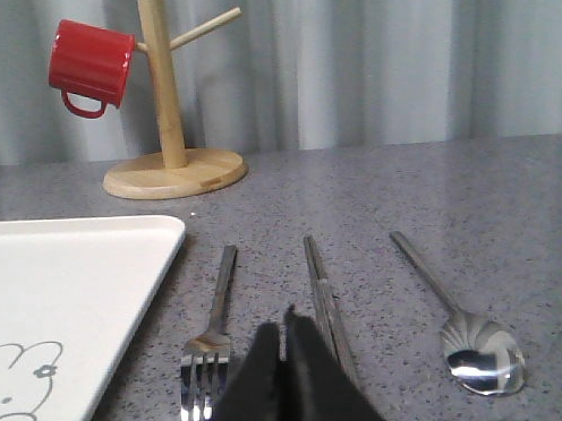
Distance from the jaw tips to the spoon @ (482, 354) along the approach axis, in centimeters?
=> about 12.9 cm
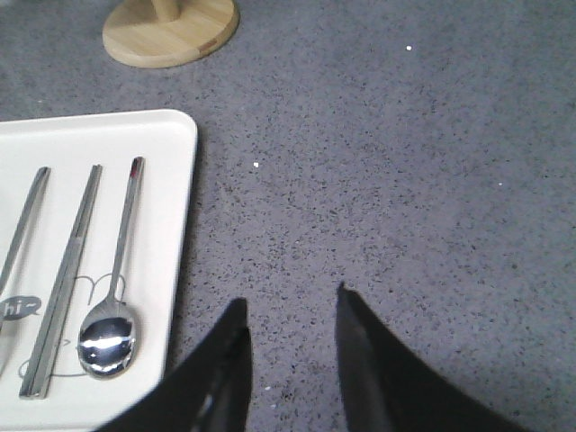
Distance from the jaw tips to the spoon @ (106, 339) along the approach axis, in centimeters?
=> about 13.3 cm
